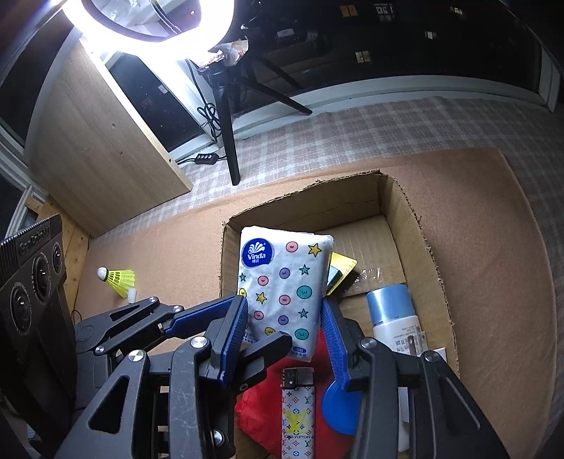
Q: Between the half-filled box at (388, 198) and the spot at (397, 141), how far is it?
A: 5.5 in.
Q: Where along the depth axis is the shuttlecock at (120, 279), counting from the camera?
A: 13.2 in.
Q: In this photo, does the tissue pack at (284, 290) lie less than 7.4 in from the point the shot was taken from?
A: Yes.
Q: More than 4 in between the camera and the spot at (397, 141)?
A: Yes.
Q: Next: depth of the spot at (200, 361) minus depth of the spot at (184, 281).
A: -8.9 in.
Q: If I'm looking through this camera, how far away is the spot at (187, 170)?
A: 17.0 in.
